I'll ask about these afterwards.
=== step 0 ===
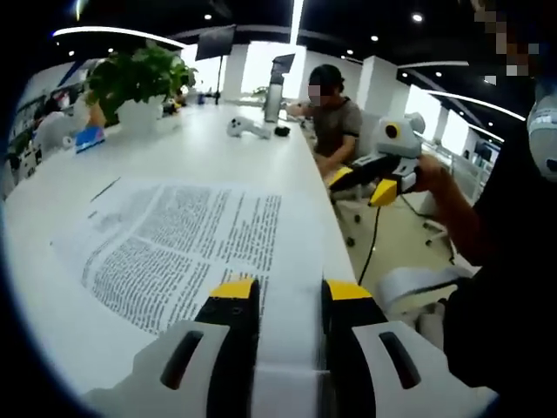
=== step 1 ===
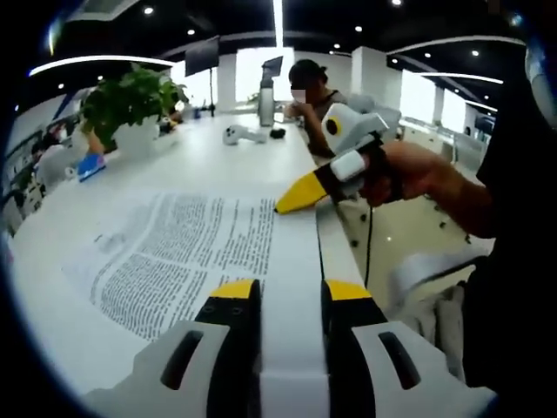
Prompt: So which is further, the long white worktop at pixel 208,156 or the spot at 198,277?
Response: The long white worktop at pixel 208,156.

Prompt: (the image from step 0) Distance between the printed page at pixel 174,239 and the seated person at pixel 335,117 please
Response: Approx. 102.0 cm.

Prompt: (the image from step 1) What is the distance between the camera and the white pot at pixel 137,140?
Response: Approx. 40.8 cm.

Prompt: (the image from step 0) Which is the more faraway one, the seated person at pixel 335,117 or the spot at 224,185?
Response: The seated person at pixel 335,117.

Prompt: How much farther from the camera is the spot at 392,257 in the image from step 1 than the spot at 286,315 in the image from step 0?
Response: 104.0 cm.

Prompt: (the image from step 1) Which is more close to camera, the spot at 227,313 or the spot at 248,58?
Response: The spot at 227,313.

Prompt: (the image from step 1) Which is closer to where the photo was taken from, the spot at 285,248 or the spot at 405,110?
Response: The spot at 285,248.

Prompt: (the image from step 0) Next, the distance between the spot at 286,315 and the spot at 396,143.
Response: Approx. 27.9 cm.

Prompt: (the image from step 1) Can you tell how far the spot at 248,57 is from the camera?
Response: Approx. 374.6 cm.

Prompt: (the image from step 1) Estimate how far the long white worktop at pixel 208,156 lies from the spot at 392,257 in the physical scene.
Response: Approx. 130.7 cm.

